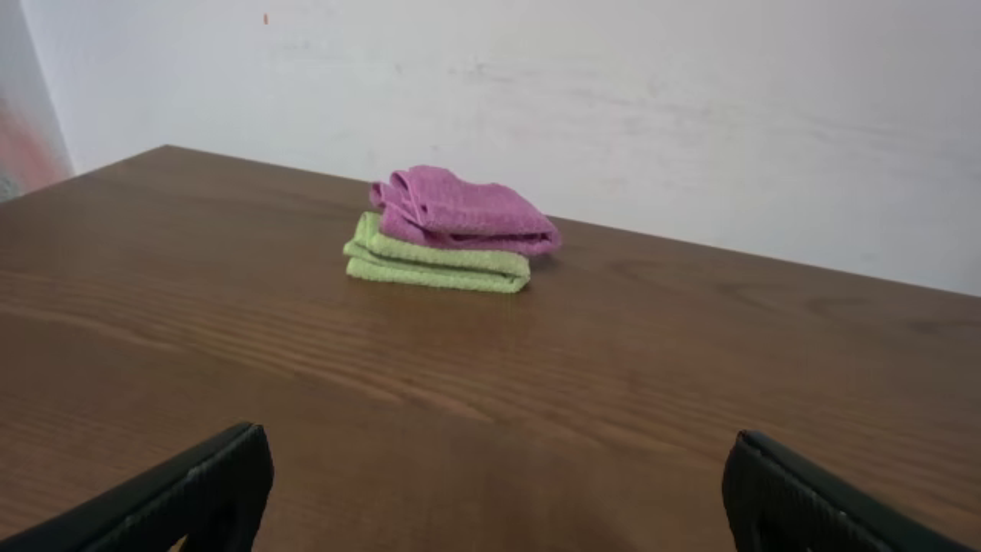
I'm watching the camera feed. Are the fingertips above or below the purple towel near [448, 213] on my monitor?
Below.

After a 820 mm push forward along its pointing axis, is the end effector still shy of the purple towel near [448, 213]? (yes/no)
No.

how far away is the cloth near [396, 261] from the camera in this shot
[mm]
438 mm.

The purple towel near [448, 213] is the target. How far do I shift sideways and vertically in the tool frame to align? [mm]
39 mm to the left, then 65 mm down.

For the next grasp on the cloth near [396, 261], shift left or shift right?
Left.

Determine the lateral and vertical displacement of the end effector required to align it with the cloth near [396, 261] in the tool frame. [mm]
87 mm to the left, then 108 mm down.

